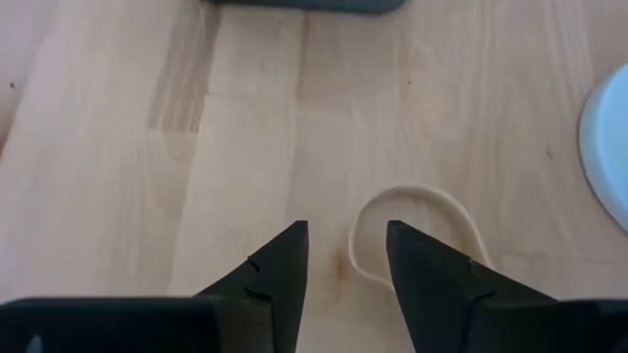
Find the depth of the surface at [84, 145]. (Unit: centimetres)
14.9 cm.
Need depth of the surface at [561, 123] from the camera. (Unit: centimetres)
14.4 cm.
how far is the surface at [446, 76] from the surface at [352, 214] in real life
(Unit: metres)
0.082 m.
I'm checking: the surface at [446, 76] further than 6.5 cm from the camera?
Yes.
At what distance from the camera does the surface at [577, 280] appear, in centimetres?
12.6 cm.
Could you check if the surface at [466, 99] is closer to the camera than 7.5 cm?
No.
